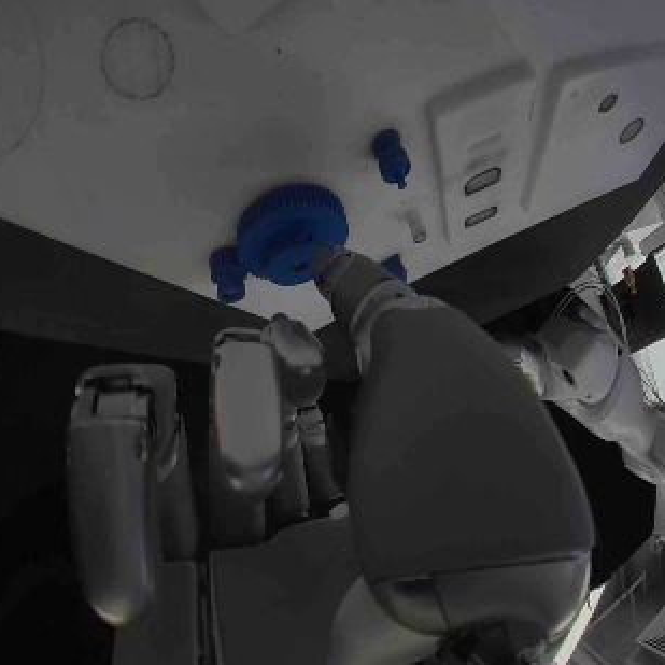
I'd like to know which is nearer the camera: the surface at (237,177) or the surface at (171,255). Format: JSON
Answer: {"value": "surface at (237,177)"}
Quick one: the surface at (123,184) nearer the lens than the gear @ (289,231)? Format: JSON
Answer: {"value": true}
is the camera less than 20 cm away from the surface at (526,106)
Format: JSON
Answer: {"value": true}
